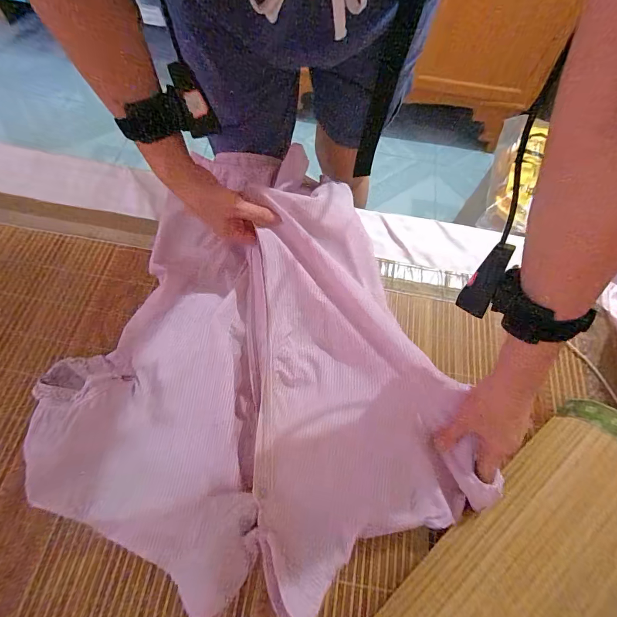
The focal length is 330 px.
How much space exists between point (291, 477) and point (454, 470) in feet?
0.60

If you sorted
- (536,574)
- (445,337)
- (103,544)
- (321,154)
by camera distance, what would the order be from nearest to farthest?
1. (536,574)
2. (103,544)
3. (445,337)
4. (321,154)

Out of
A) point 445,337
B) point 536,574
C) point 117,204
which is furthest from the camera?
point 117,204

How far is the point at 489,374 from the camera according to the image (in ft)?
1.51

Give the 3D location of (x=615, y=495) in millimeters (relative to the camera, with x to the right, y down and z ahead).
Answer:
(322, 196, 348)

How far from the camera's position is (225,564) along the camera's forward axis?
13.23 inches

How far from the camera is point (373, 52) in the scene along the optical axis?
407 millimetres

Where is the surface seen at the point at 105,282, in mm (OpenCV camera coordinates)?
(-296, -38, 490)

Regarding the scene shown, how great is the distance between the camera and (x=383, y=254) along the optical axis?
1.767 feet

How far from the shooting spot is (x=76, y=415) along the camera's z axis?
37.4cm

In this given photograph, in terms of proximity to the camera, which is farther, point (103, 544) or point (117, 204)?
point (117, 204)

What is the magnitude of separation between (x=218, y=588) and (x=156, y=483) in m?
0.12

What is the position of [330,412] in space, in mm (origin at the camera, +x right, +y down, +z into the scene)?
(27, 125, 401)

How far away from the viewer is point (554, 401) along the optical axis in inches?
17.82

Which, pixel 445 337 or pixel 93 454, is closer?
pixel 93 454

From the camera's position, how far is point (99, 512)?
1.157 ft

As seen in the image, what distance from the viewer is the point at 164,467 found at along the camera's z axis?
0.38 metres

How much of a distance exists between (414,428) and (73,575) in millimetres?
400

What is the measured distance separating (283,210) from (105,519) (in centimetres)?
39.9

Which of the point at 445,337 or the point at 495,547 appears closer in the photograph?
the point at 495,547

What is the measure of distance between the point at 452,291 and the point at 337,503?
33.8 cm

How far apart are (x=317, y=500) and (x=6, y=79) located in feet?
6.63

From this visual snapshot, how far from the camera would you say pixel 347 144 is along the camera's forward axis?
1.741 feet
